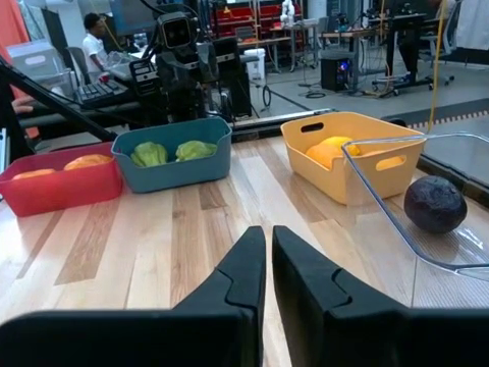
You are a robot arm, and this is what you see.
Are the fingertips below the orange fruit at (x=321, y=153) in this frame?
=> Yes.
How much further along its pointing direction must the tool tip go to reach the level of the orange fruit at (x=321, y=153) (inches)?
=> Around 15.7 inches forward.
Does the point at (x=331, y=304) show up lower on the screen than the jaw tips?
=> Yes.
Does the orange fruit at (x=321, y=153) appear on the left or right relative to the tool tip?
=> Right, that's it.
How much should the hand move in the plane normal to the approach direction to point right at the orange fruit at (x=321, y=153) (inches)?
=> It's 4.6 inches right and 2.9 inches down in the gripper's frame.
